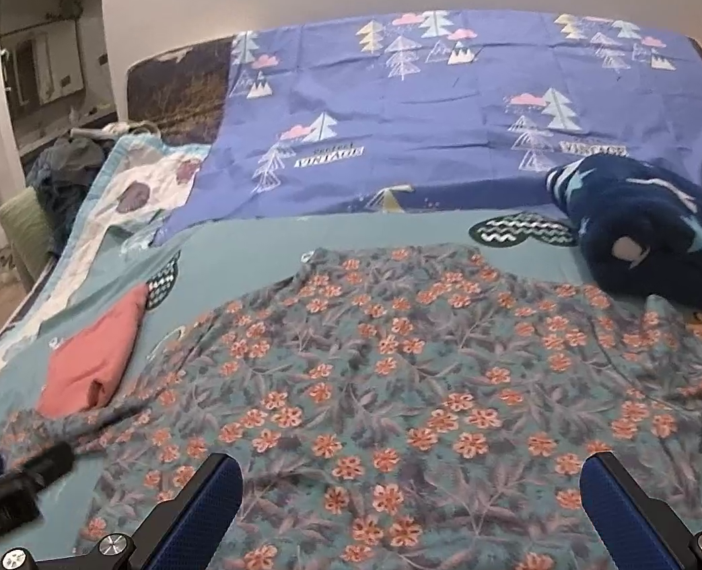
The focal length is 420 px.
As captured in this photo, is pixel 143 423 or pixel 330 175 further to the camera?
pixel 330 175

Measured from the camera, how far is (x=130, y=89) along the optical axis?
1206mm

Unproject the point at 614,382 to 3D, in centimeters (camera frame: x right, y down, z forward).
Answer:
(19.2, 6.8, 25.2)

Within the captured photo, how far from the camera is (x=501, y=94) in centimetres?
90.0

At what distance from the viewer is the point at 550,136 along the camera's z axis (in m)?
0.810

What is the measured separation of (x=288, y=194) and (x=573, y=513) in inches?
31.17

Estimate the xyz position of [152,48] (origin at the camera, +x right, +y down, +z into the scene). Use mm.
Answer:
(-837, -980, 1357)

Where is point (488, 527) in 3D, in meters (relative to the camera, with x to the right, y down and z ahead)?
(0.070, 0.127, 0.183)

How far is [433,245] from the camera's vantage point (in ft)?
1.457

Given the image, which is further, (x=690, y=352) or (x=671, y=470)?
(x=690, y=352)

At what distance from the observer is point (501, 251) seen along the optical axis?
1.453ft

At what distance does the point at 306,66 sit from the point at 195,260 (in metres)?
0.781

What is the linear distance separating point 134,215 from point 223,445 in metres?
0.887

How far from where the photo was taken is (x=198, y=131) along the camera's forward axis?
1.188 meters

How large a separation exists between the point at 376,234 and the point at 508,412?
31.5cm

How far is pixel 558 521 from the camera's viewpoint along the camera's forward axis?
17.4 centimetres

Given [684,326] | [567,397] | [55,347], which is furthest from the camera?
[55,347]

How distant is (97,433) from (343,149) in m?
0.770

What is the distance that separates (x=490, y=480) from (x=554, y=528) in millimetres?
49

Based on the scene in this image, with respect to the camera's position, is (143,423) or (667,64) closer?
(143,423)

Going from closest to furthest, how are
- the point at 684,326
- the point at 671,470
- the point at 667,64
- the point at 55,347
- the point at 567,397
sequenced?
the point at 671,470
the point at 567,397
the point at 684,326
the point at 55,347
the point at 667,64

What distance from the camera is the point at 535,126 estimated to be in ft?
2.728

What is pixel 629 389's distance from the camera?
243 millimetres
